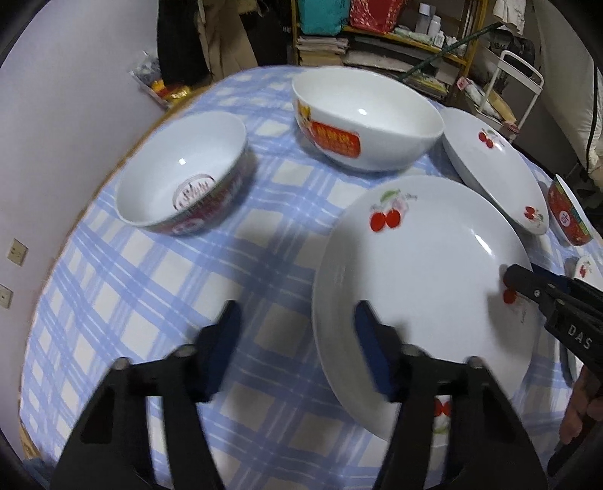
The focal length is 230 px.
Given the spot at (293, 75) and the spot at (403, 61), return the one closer to the camera.
The spot at (293, 75).

Given the spot at (223, 290) and the spot at (367, 322), return the one closer to the camera.
The spot at (367, 322).

How far does the spot at (295, 209) lie from the point of view of this shot?
17.0 centimetres.

How far does the spot at (127, 315) lie from the point of view of this shot?
14.2 centimetres.

Compute the norm of the vector from the spot at (127, 315) to the spot at (403, 61).
108.6 centimetres.

I'd like the distance from the camera to the spot at (281, 246).
15.9 centimetres.

What is the direct line distance between the spot at (367, 322) and the spot at (295, 209)?
10.3 centimetres.

